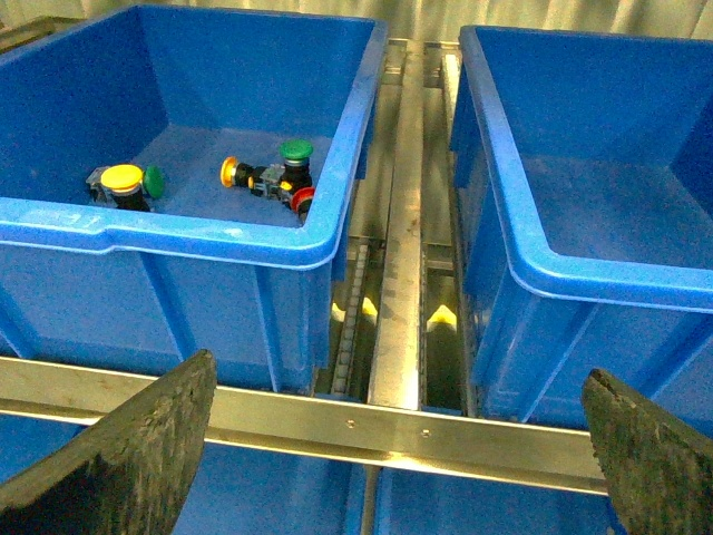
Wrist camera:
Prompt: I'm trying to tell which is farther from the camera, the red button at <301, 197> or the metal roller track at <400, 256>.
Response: red button

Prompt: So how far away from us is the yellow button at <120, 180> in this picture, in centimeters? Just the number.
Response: 46

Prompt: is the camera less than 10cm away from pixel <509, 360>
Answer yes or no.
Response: No

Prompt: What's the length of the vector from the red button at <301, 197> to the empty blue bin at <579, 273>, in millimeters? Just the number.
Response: 350

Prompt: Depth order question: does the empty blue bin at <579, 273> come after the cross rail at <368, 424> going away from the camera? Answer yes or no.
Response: No

